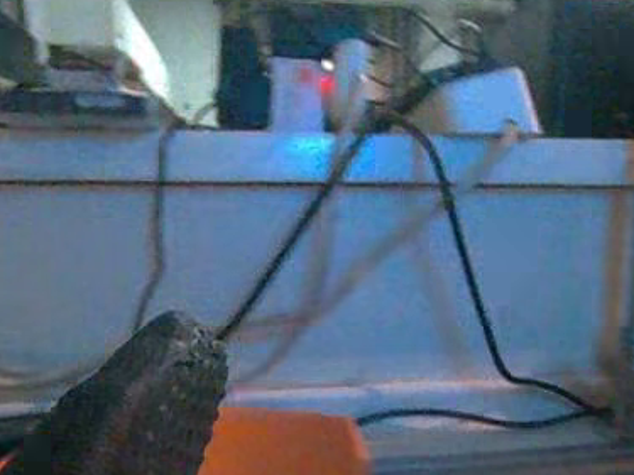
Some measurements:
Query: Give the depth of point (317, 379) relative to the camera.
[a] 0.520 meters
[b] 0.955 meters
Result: [a]
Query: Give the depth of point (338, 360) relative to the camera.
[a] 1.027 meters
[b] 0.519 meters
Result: [b]
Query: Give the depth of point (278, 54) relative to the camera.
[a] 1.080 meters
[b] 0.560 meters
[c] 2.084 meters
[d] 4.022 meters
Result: [b]
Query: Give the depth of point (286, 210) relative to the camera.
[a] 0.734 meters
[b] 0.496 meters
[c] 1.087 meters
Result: [b]
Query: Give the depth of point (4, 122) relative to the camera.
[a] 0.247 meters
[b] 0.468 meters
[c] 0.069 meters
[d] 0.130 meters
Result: [b]
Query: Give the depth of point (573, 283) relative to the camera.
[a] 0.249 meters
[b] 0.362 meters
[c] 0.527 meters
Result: [c]
